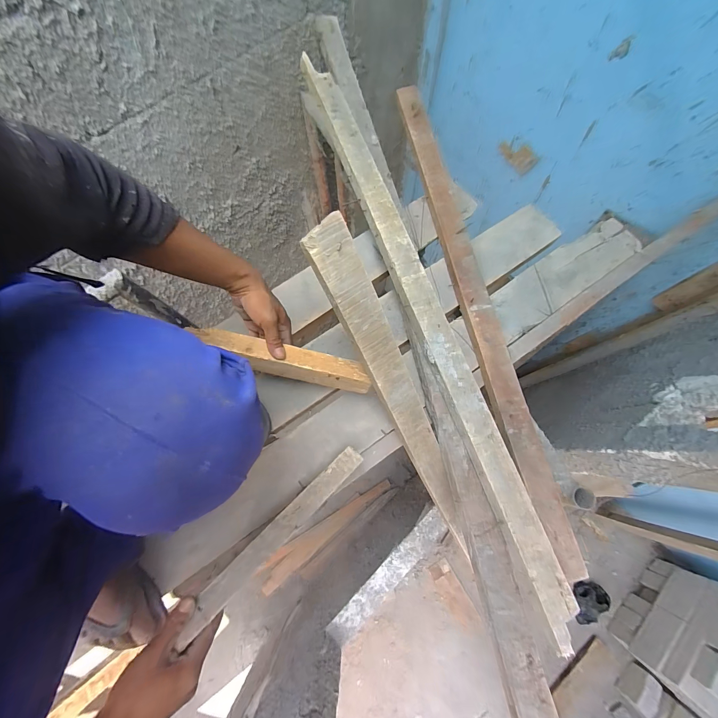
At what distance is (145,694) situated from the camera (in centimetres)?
35.3

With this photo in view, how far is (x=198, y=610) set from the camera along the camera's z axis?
413mm

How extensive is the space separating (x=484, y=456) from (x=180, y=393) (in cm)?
46.7

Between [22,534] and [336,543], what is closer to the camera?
[22,534]

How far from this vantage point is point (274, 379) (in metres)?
0.612

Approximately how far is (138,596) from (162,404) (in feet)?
1.565

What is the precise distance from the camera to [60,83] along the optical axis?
1.945ft

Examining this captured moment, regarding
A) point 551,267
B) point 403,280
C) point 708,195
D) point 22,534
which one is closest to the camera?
point 22,534

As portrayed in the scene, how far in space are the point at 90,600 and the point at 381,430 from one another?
1.469ft

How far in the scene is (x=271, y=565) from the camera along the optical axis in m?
2.056

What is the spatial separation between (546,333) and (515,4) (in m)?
0.884

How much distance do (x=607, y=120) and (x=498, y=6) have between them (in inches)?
16.68

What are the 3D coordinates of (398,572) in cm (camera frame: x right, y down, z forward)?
(16.3, 88.0, 131.2)

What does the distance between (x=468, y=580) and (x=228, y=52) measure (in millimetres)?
2689

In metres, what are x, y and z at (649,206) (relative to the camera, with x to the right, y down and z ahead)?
(0.822, -0.432, 0.902)

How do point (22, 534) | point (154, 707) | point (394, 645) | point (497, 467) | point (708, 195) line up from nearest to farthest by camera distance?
1. point (22, 534)
2. point (154, 707)
3. point (497, 467)
4. point (708, 195)
5. point (394, 645)

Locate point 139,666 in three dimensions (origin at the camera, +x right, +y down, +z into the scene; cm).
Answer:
(-24.9, 34.8, 36.2)

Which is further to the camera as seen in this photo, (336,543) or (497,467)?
(336,543)

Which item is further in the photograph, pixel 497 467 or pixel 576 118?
pixel 576 118

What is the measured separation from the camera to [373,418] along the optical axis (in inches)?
23.49

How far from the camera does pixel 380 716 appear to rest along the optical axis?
1921 millimetres

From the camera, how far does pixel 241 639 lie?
202.3 cm

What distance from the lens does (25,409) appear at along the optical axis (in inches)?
8.11
